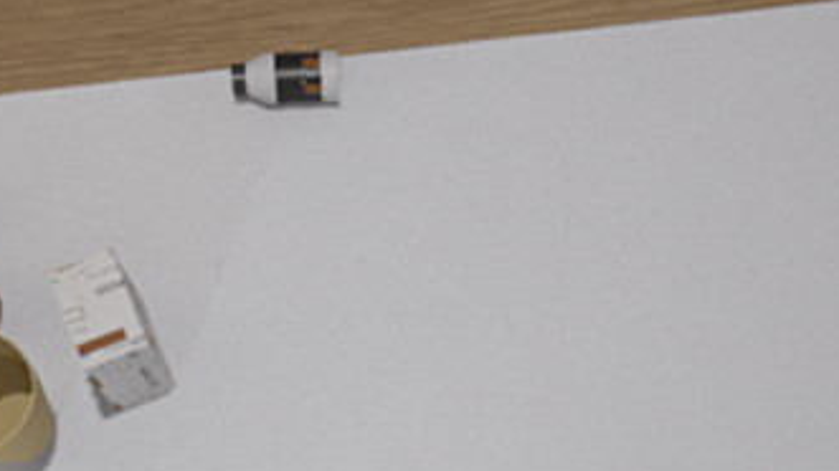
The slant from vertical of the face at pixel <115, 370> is 1°.
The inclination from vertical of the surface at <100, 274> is 90°.
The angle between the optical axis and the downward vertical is 19°.
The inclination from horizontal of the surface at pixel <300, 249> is 0°.
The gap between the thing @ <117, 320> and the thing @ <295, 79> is 20 centimeters.
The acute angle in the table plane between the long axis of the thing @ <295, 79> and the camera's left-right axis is 3°.
